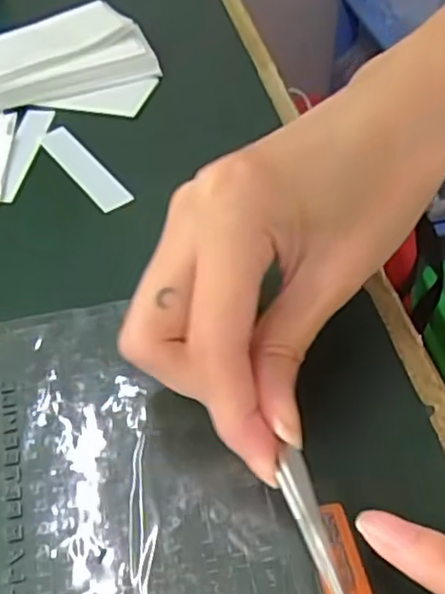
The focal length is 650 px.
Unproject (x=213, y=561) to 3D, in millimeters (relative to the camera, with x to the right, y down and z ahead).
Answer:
(-3, 80, 185)

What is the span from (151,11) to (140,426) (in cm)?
101.4

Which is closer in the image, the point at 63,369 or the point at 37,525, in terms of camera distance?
the point at 37,525

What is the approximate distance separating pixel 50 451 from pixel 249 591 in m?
0.083

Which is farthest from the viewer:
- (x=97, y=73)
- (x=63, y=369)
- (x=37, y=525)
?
(x=97, y=73)

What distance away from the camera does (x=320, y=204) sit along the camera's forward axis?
191mm

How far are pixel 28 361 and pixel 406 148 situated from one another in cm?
14.6

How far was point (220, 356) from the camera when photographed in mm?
178

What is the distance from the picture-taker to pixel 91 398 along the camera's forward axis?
22.8 cm

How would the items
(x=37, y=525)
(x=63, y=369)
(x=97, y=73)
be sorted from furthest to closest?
1. (x=97, y=73)
2. (x=63, y=369)
3. (x=37, y=525)

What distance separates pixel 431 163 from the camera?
205 millimetres

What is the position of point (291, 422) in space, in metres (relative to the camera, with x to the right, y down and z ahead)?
(0.020, 0.037, 0.185)

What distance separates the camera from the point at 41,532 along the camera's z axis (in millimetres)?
192

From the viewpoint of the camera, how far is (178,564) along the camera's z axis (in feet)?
0.602

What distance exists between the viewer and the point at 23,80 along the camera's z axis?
352 millimetres

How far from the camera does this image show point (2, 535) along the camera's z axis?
191mm

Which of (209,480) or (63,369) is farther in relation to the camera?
(63,369)

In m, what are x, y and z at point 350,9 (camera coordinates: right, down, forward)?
(0.165, -0.367, 0.981)

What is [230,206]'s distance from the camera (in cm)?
18.0

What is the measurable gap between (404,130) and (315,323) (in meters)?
0.059

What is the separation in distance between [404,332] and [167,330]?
97 mm

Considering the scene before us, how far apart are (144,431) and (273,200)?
0.088 m
